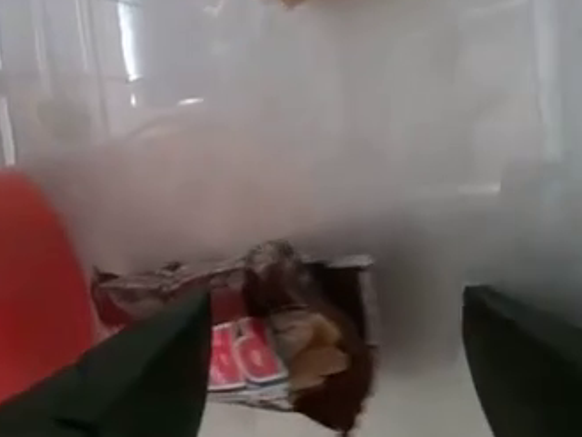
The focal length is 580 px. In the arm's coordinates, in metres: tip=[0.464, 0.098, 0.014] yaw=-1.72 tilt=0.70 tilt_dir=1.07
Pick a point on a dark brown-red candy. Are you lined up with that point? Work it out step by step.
Dark brown-red candy: at (289, 337)
Spot straight below the gripper: (426, 285)
Error right in the picture ≈ -0.016 m
Error up in the picture ≈ -0.007 m
Picture right, in the arm's axes = (cos(yaw), sin(yaw)) = (cos(-1.72), sin(-1.72)) = (-0.149, -0.989)
Picture up, in the arm's axes = (-sin(yaw), cos(yaw)) = (0.989, -0.149)
Move = error right · picture right + error up · picture up = -0.016 · (-0.149, -0.989) + (-0.007) · (0.989, -0.149) = (-0.005, 0.017) m
New position = tip + move = (0.464, 0.098) + (-0.005, 0.017) = (0.459, 0.115) m
Distance to move = √((-0.005)² + 0.017²) = 0.018 m
Lined up (within 0.02 m)? 0.018 < 0.02, so yes
